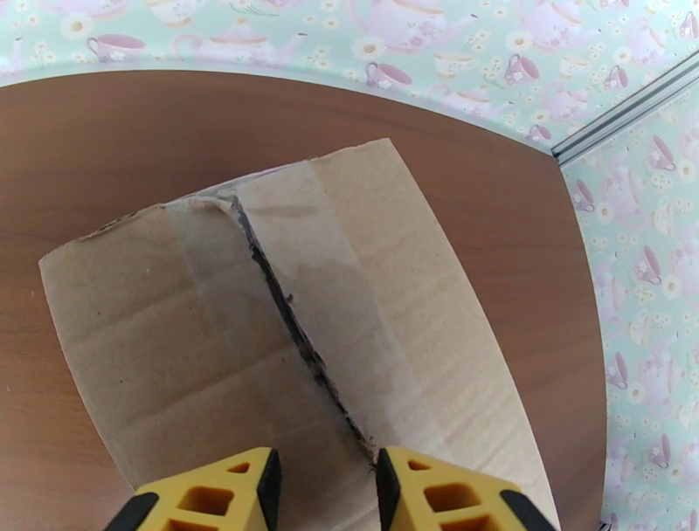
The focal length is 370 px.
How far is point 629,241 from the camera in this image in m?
0.459

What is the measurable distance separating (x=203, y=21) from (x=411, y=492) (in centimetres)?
39.1

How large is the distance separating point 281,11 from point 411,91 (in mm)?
209

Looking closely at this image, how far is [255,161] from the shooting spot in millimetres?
299

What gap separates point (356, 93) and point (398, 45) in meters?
0.078

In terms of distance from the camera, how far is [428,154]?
0.385 metres

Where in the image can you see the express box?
(218, 323)

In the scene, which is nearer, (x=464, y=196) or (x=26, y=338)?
(x=26, y=338)

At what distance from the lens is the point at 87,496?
0.177 meters

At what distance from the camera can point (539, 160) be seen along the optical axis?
1.630 ft

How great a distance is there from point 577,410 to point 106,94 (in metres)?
0.662

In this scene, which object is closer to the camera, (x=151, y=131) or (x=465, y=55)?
(x=151, y=131)

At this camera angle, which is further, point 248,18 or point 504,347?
point 504,347

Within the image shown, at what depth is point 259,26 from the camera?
0.302 meters

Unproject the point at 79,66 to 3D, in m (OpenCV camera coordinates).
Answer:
(-0.270, -0.223, 0.267)

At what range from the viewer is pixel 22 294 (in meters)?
0.196

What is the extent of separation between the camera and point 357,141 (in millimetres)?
348

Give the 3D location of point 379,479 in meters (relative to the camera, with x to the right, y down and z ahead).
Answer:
(0.012, 0.052, 0.083)
